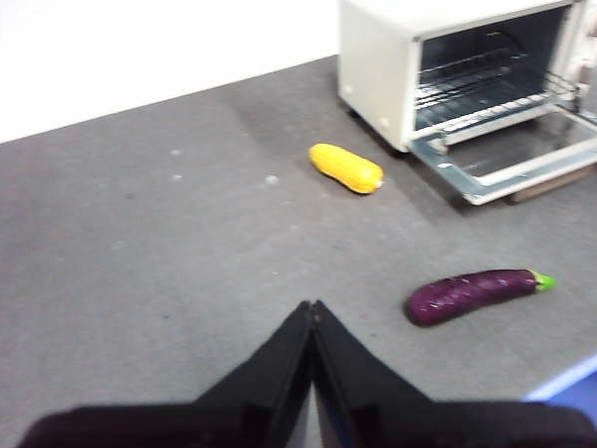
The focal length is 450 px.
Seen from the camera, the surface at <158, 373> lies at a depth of 46.0 centimeters.
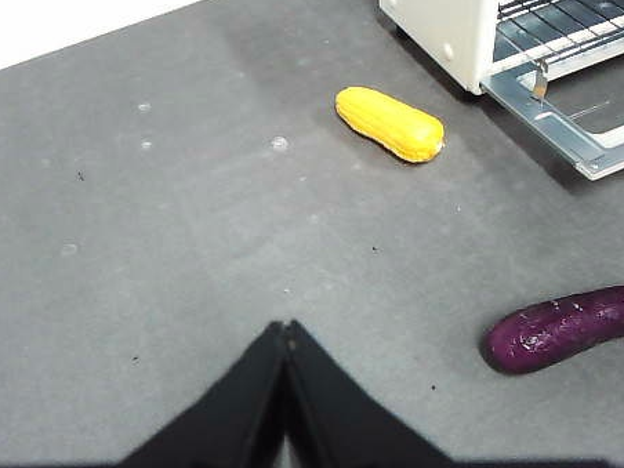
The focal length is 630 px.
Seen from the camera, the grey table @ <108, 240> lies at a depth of 58.1 centimeters.
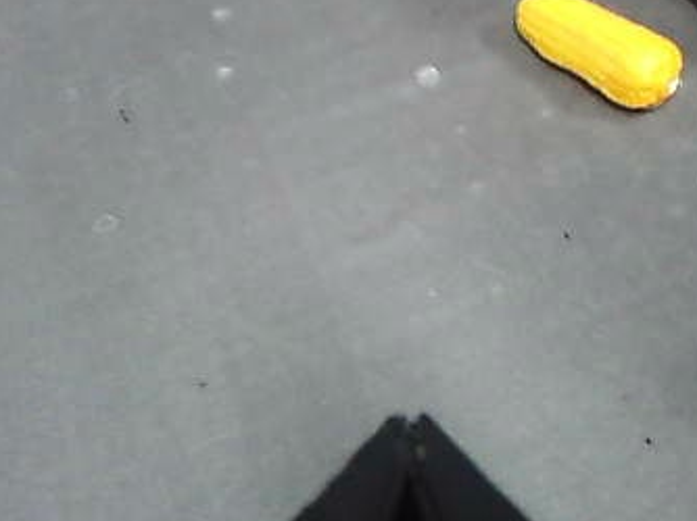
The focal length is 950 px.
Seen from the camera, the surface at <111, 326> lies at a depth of 54.5 centimeters.
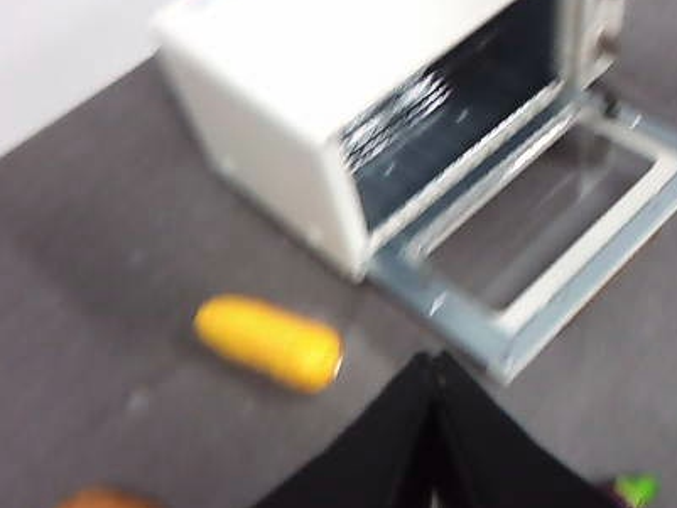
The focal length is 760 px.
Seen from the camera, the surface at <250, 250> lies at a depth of 71.6 centimeters.
